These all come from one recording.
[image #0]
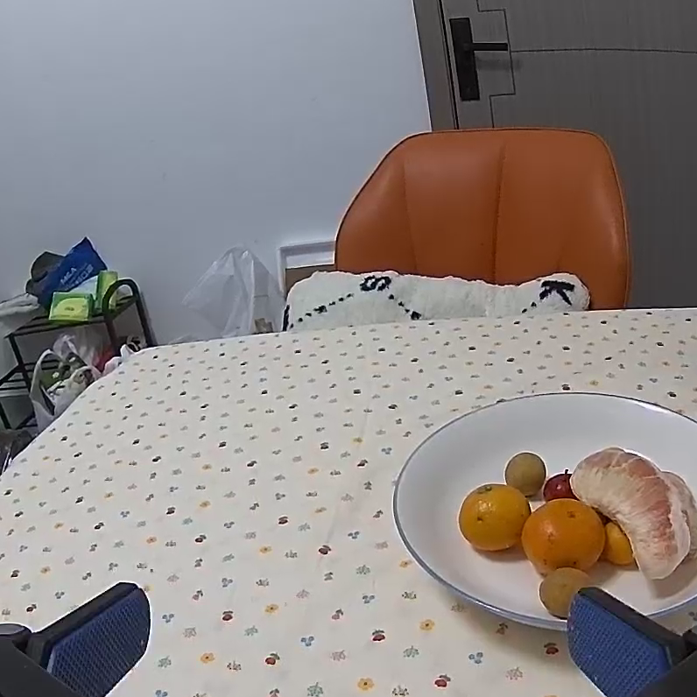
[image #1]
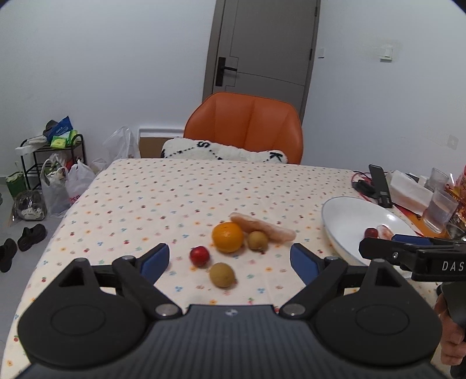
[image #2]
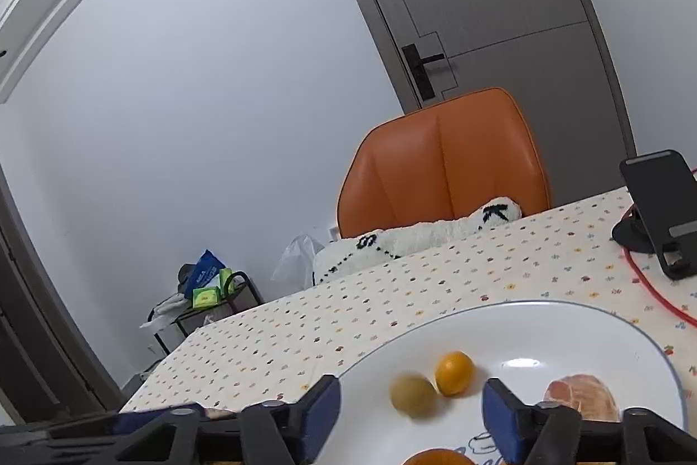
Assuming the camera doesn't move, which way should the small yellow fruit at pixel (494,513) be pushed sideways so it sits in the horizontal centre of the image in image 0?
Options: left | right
left
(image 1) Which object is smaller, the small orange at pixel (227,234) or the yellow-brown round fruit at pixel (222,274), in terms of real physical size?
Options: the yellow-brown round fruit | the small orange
the yellow-brown round fruit
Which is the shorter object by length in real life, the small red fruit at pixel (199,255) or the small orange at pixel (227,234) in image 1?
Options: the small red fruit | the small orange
the small red fruit
